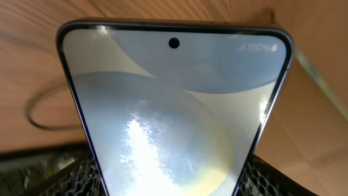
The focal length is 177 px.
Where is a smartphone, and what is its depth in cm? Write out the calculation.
Position in the image: (174, 119)
Edge pixels: (76, 106), (270, 113)
Size in the image = √((270 − 76)² + (113 − 106)²) = 194 px
Physical size ≈ 7.7 cm
Distance from the camera = focal length × physical size ÷ size in the image = 177 × 7.7 ÷ 194 = 7.0 cm
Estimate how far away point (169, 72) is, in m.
0.06
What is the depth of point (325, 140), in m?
0.76
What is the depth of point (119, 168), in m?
0.09
